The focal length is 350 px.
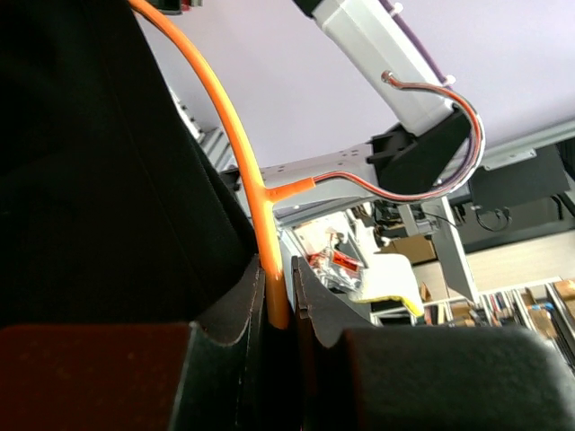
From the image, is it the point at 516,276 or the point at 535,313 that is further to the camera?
the point at 516,276

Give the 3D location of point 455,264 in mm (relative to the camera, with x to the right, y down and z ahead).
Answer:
(464, 127, 967)

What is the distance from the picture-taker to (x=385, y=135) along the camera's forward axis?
461 mm

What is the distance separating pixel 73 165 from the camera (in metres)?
0.182

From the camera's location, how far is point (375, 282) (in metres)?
2.012

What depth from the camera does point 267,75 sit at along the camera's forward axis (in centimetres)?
72.0

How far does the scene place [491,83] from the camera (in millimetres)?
668

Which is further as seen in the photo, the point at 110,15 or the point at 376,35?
the point at 376,35

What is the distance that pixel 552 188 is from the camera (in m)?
0.849

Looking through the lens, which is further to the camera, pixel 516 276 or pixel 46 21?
pixel 516 276

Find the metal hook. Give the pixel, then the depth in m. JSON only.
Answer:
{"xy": [479, 144], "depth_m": 0.377}

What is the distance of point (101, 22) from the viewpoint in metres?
0.185

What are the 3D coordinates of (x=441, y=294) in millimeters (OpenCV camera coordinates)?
(1835, 906, 4189)

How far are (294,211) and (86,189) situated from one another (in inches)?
30.49

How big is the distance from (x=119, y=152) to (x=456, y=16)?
649mm

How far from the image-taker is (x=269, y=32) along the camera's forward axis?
66.5cm

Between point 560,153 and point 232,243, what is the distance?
100.9 centimetres

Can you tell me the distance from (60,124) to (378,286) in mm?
1958
